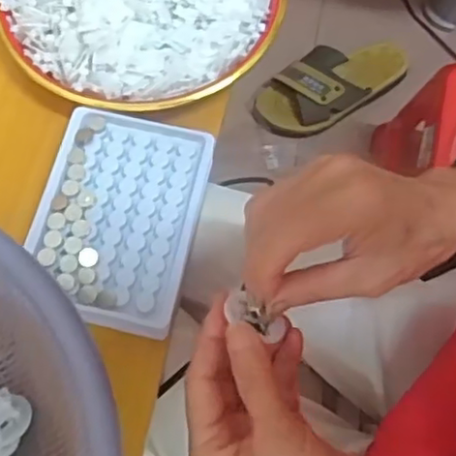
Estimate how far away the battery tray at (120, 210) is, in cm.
40.7
